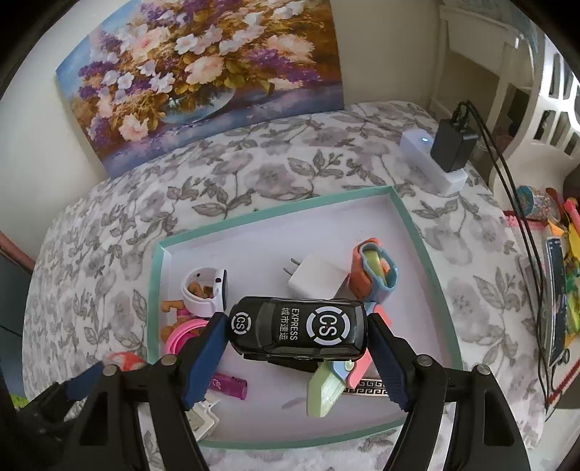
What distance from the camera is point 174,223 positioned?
0.945 feet

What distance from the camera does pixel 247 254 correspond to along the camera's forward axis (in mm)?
246

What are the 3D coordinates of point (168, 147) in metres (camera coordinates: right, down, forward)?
(-0.276, -0.237, 0.391)

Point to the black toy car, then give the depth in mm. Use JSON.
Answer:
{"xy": [298, 333], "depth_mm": 92}

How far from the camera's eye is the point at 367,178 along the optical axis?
10.80 inches

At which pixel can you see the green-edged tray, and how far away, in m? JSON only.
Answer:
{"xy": [414, 326], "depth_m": 0.184}

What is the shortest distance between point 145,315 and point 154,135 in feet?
1.230

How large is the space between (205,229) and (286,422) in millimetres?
222

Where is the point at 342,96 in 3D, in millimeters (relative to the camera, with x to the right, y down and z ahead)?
(91, -304, 339)

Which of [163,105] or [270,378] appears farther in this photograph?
[163,105]

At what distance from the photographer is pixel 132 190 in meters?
0.365

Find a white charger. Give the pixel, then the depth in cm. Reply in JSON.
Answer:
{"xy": [317, 277], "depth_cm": 19.4}

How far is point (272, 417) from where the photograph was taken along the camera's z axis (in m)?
0.166

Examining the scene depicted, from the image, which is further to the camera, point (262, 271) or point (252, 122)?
point (252, 122)

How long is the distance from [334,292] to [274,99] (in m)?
0.367

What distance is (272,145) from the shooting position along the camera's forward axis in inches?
13.15

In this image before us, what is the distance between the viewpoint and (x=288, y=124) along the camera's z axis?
0.361 metres

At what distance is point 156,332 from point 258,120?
399 millimetres

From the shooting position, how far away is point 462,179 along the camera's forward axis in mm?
226

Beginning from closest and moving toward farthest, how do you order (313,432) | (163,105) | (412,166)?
(313,432) < (412,166) < (163,105)

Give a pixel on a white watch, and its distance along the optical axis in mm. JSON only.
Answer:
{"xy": [204, 291], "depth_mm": 216}
